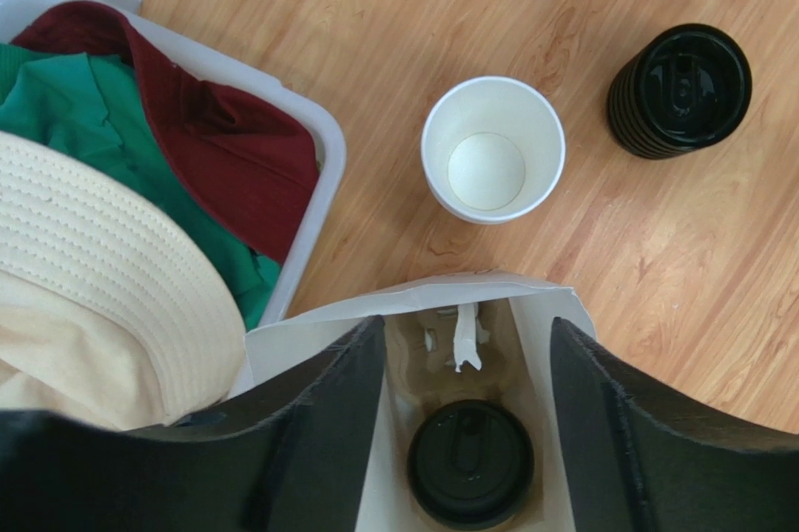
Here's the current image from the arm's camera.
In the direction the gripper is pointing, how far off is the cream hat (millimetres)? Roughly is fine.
60 millimeters.
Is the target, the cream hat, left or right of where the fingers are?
Left.
